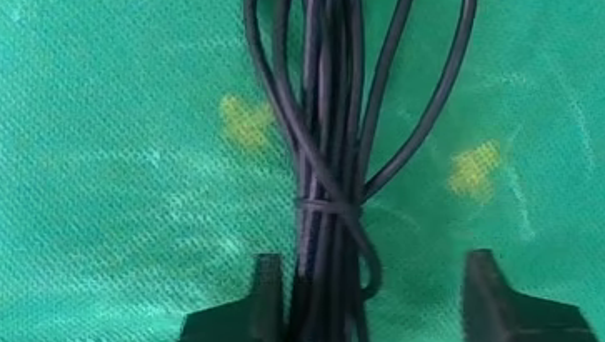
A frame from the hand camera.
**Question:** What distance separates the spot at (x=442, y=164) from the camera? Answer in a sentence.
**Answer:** The depth is 176 millimetres.

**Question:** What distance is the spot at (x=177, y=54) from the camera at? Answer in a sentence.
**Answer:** The camera is 164 millimetres from the spot at (x=177, y=54).

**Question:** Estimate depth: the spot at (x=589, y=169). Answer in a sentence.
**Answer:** It's about 182 millimetres away.

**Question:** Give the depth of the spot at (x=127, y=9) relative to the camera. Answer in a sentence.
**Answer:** I'd say 161 millimetres.

